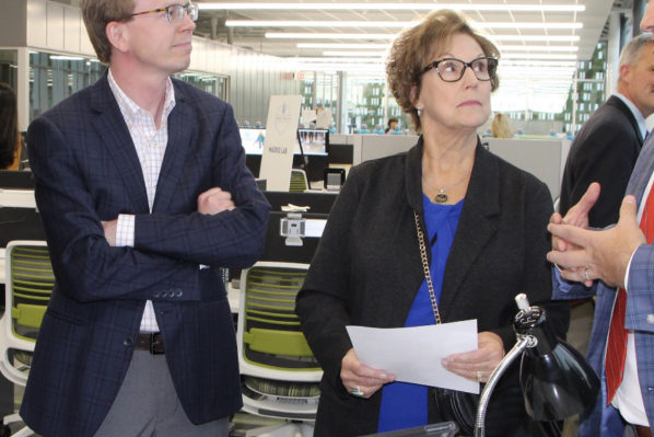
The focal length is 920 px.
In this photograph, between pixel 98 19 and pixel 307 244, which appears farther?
pixel 307 244

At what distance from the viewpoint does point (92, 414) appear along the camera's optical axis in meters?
1.87

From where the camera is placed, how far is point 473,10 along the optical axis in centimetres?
1565

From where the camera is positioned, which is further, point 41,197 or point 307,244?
point 307,244

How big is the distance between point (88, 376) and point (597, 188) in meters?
1.06

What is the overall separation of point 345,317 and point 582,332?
6.41 ft

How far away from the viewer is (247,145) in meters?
9.55

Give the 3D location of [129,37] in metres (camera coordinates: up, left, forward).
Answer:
(0.40, 0.43, 2.01)

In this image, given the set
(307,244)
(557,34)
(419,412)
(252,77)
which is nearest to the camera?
(419,412)

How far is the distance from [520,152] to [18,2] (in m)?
10.0

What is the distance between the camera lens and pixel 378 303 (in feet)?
6.23

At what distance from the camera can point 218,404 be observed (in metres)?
1.99

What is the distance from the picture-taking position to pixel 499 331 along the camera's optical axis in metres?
1.83

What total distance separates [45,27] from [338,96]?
12.2m

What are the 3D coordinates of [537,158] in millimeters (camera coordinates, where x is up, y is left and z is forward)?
(294, -1030, 4612)

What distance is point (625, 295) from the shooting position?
1.71 meters

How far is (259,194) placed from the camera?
7.16 feet

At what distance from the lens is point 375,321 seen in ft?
6.23

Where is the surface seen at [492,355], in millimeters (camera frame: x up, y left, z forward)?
(-247, -298, 1684)

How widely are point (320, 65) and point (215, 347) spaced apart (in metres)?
23.9

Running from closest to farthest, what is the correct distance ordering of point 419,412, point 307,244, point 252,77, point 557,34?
point 419,412 < point 307,244 < point 557,34 < point 252,77

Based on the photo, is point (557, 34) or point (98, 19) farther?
point (557, 34)

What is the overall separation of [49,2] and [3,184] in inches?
368
